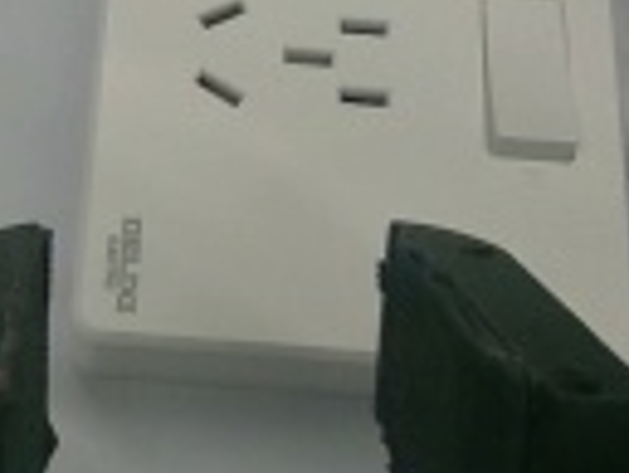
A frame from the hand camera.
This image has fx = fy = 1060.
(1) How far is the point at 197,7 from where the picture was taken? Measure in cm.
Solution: 17.5 centimetres
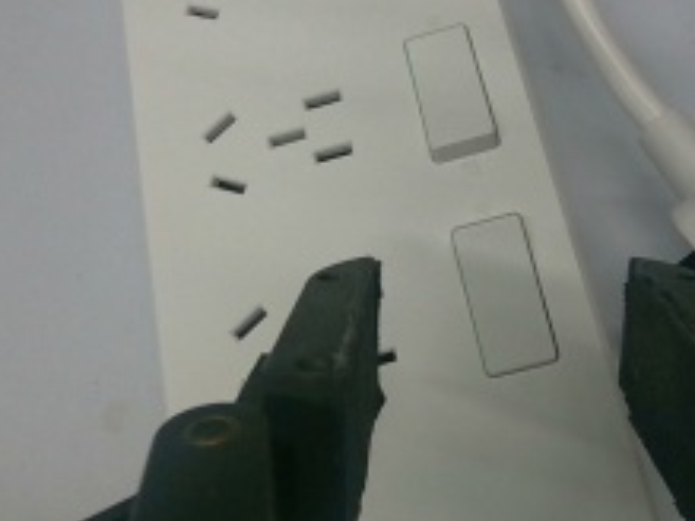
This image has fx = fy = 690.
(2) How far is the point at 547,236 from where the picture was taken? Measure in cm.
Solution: 12.8 centimetres
